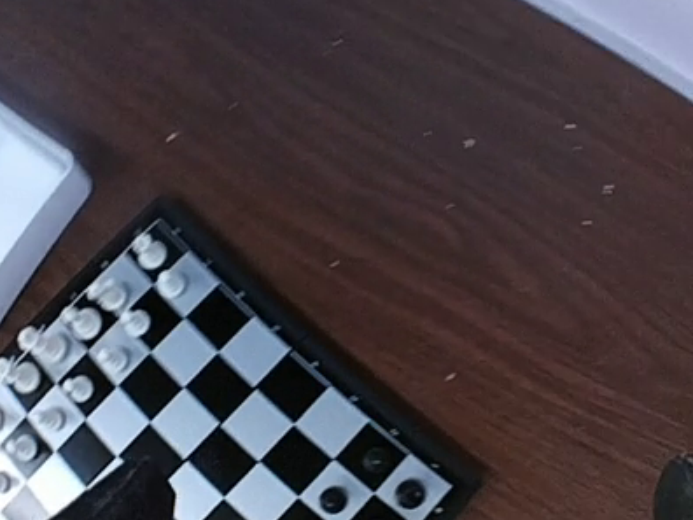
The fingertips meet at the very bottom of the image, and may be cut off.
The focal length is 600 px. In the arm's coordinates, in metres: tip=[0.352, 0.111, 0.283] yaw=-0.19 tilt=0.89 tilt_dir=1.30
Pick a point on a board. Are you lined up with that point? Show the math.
Board: at (315, 487)
Going straight down, the gripper lands at: (372, 481)
Gap right in the image ≈ -0.034 m
Gap up in the image ≈ -0.004 m
Image right, in the arm's axes = (cos(yaw), sin(yaw)) = (cos(-0.19), sin(-0.19)) = (0.982, -0.189)
Image up, in the arm's axes = (-sin(yaw), cos(yaw)) = (0.189, 0.982)
Move = gap right * image right + gap up * image up = -0.034 * (0.982, -0.189) + (-0.004) * (0.189, 0.982) = (-0.034, 0.002) m
New position = tip + move = (0.352, 0.111) + (-0.034, 0.002) = (0.318, 0.113) m
Length of the move = sqrt((-0.034)^2 + 0.002^2) = 0.034 m
Lined up (within 0.02 m)? 0.034 >= 0.02, so no
